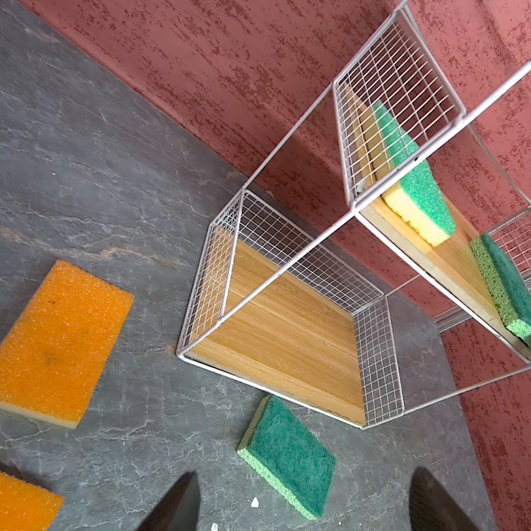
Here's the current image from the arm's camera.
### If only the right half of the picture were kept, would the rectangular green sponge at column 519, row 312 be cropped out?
no

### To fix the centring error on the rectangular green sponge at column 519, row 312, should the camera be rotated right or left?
right

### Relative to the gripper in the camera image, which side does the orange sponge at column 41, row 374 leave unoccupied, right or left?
right

